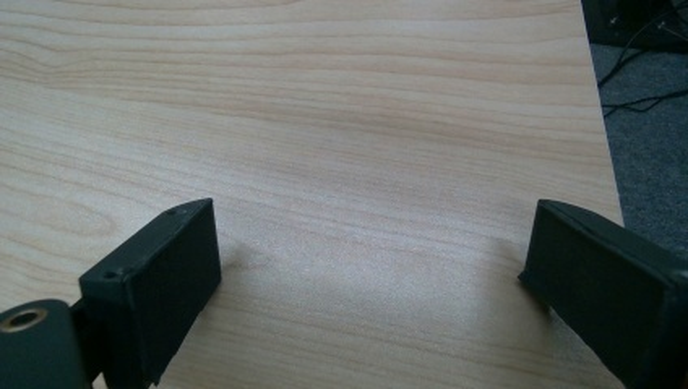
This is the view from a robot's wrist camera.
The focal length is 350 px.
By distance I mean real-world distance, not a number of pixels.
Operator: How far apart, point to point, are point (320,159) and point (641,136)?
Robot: Taking depth into account, point (320,159) and point (641,136) are 1279mm apart.
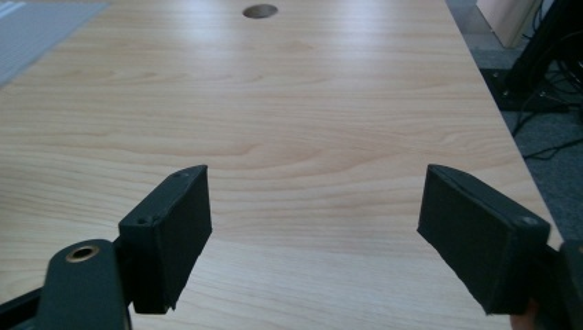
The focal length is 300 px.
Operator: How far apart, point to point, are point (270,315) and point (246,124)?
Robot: Taking depth into account, point (270,315) and point (246,124) are 155mm apart.
